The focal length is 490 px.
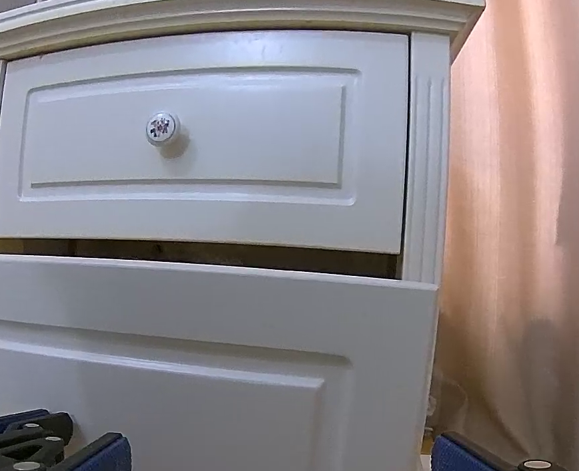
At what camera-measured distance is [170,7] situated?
1.305ft

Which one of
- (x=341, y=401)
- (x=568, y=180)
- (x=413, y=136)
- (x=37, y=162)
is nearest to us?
(x=341, y=401)

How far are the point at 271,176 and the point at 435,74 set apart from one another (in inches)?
6.47

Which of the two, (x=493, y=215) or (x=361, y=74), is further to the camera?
(x=493, y=215)

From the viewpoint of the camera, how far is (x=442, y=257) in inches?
15.45

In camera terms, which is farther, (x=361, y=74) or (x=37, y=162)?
(x=37, y=162)

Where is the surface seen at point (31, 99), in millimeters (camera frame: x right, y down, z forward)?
(-258, -149, 444)

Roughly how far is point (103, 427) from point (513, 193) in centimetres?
82.3

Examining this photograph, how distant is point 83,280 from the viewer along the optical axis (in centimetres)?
22.8

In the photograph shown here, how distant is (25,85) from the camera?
445 mm

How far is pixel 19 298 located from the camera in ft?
0.77

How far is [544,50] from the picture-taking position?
838 mm

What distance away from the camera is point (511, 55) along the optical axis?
0.85 m

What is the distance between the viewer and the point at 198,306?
0.22 meters

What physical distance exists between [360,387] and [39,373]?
0.549 ft

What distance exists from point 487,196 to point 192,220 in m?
0.61

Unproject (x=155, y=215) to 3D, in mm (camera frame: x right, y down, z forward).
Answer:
(-117, -20, 424)

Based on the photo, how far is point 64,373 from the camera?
9.06 inches

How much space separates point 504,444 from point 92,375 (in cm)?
83.5

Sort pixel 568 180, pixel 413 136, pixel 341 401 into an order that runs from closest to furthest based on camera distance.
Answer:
pixel 341 401 → pixel 413 136 → pixel 568 180

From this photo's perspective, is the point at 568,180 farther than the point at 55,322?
Yes

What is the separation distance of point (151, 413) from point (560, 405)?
851mm

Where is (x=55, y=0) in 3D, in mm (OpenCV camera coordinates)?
(-222, -239, 406)
